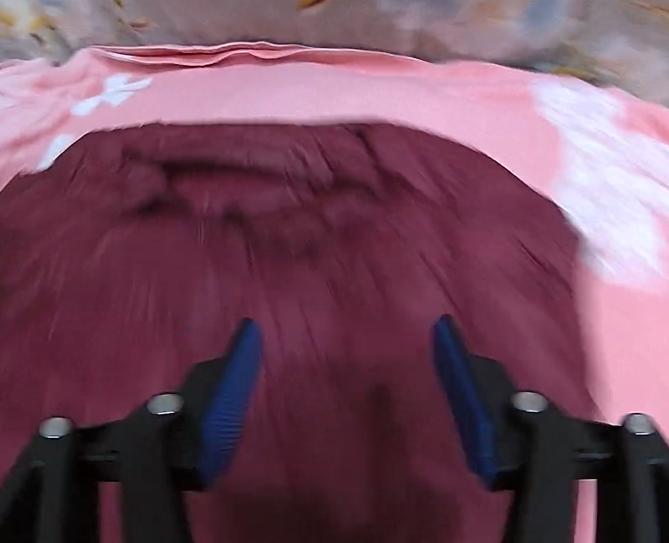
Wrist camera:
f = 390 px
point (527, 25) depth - 326 millimeters
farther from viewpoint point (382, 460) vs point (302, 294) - Point (302, 294)
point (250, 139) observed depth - 313 millimeters
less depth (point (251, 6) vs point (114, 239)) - Point (114, 239)
